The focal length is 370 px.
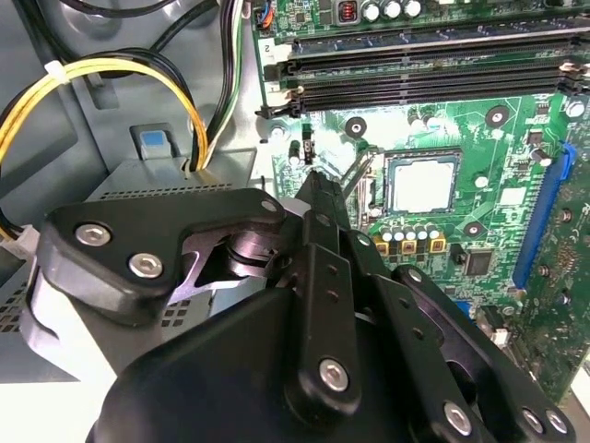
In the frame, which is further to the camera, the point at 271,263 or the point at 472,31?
the point at 472,31

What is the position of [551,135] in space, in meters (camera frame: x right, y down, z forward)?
(0.142, -0.046, 0.199)

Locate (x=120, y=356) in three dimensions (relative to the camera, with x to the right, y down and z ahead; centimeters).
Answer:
(-3.2, 2.5, 6.6)

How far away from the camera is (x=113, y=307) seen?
0.225 ft

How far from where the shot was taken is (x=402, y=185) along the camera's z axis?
21.4 cm

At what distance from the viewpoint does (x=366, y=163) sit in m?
0.21

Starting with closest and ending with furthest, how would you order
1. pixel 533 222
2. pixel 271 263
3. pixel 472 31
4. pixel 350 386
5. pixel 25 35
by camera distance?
pixel 350 386 < pixel 271 263 < pixel 472 31 < pixel 25 35 < pixel 533 222

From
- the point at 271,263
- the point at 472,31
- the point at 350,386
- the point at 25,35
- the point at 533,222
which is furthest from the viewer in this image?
the point at 533,222

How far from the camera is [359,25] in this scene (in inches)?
6.66

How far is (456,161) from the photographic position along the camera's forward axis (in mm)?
208

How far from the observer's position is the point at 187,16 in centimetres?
17.9

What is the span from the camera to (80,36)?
0.19m

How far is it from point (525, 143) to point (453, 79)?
6.0cm

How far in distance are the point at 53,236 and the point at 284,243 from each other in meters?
0.06

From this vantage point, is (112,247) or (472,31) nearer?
(112,247)

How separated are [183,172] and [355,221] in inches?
4.28

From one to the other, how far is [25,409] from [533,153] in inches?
10.02

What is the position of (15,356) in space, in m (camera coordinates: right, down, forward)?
(-0.086, 0.043, 0.112)

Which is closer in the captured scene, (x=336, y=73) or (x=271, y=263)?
(x=271, y=263)

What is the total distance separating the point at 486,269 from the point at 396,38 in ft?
0.57

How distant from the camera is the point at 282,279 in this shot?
0.334 ft

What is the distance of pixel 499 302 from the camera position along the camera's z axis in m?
0.27

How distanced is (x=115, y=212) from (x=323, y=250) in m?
0.05
